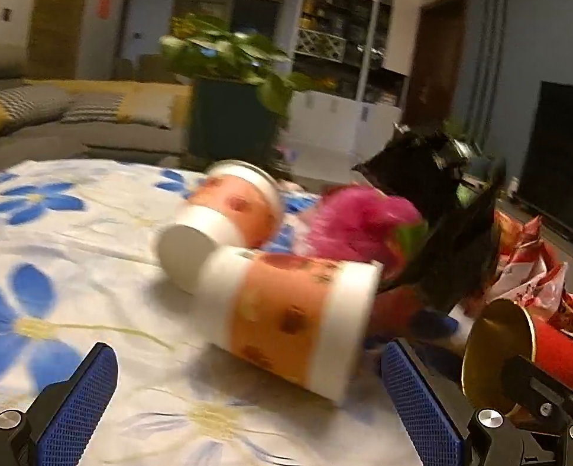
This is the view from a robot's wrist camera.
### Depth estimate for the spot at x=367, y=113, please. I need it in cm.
462.6 cm

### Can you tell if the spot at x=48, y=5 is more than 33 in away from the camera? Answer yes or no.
yes

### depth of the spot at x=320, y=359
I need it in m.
0.145 m

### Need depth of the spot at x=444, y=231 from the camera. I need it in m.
0.184 m

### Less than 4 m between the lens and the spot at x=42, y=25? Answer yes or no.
yes

